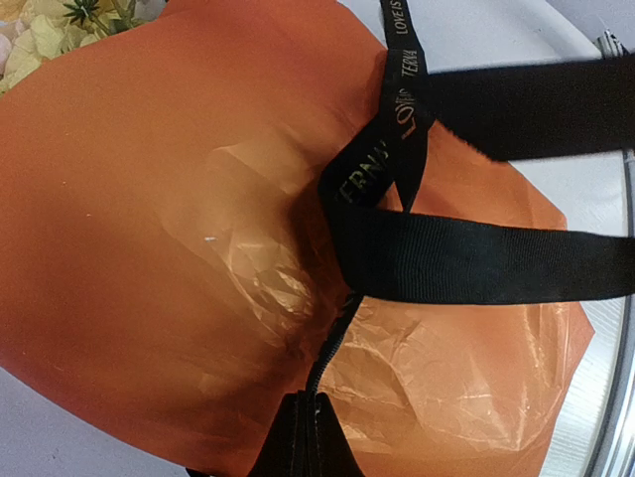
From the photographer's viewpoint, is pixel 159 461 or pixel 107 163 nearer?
pixel 107 163

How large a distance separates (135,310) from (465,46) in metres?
0.31

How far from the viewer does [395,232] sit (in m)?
0.12

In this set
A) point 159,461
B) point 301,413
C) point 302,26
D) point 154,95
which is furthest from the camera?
point 302,26

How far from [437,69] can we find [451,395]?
22.6 centimetres

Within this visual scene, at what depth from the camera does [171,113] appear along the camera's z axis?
0.346 feet

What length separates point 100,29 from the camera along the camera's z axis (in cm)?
12.8

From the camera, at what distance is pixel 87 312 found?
9.2 cm

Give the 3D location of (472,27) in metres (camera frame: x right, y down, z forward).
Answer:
(0.161, -0.202, 0.264)

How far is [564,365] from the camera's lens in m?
0.14

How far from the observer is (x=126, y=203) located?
0.316 feet

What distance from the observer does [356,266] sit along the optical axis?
0.12 metres

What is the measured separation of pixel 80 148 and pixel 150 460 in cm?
14.1

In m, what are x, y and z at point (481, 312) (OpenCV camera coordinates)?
(0.076, 0.035, 0.133)

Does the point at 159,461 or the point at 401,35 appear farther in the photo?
the point at 401,35

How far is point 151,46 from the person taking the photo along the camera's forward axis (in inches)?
4.20

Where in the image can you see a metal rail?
(627, 350)

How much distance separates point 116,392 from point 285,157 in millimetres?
103
